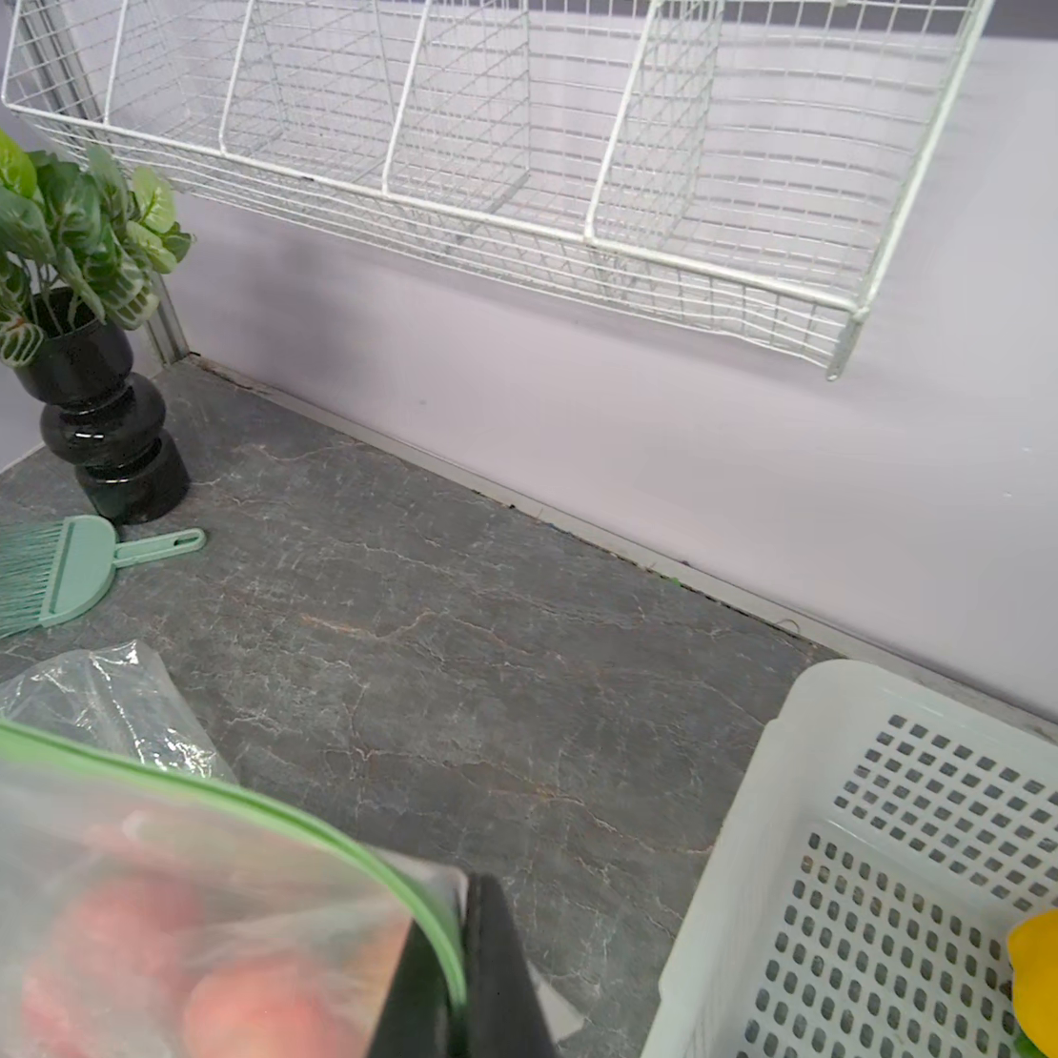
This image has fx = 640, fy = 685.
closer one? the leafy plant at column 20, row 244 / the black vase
leafy plant

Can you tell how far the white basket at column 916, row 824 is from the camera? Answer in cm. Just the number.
36.5

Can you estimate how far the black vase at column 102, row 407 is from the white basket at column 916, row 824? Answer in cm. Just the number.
64.3

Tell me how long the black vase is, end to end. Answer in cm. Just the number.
17.3

